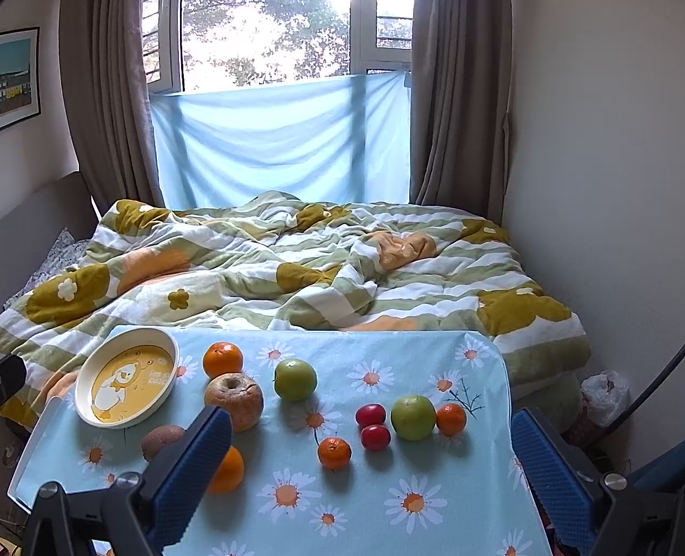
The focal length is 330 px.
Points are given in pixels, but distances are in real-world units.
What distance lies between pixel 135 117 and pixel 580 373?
6.775ft

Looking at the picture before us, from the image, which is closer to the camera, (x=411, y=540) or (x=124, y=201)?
(x=411, y=540)

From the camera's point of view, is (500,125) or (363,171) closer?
(500,125)

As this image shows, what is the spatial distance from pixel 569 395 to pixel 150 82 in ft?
7.065

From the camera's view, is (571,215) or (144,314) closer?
(144,314)

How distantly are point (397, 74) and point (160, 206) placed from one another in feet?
4.353

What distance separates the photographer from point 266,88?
1.392 meters

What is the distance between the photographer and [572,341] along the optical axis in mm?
570

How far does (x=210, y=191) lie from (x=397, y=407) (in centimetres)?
163.5

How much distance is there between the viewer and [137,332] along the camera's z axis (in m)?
0.482

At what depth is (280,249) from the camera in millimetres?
1171

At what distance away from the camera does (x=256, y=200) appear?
1.449m

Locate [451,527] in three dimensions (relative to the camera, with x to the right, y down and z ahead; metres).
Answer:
(0.106, 0.246, 0.248)

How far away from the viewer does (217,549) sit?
0.768 ft

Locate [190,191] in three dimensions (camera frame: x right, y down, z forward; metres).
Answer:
(-0.834, -0.488, 1.642)

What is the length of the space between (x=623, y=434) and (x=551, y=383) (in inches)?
12.97

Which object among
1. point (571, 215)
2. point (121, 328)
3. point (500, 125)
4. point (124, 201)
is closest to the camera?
point (121, 328)

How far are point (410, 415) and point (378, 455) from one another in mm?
61

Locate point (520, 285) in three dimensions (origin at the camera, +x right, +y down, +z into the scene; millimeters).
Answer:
(481, 9, 811)

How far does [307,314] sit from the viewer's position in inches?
28.70

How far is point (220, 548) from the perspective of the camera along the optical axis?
0.235 metres

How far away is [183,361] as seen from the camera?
469 mm

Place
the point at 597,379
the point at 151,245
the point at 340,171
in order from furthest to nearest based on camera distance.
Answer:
the point at 340,171, the point at 151,245, the point at 597,379
